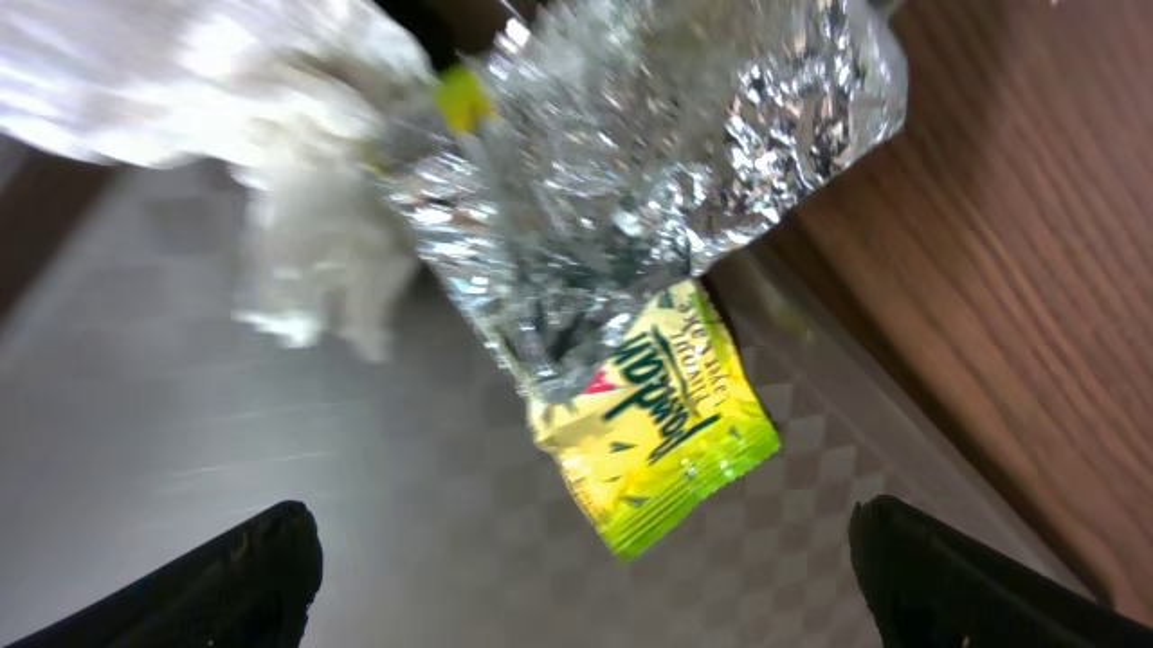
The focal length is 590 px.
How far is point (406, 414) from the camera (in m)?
0.145
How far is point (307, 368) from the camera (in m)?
0.135
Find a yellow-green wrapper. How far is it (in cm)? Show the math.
Pixel: (662, 432)
Edges: (568, 486), (737, 358)
Size in the image = sqrt((737 - 568)^2 + (486 - 358)^2) = 212 px
Real size: about 5.4 cm
Distance = focal length * real size / size in the image = 590 * 5.4 / 212 = 15.0 cm
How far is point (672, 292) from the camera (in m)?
0.129
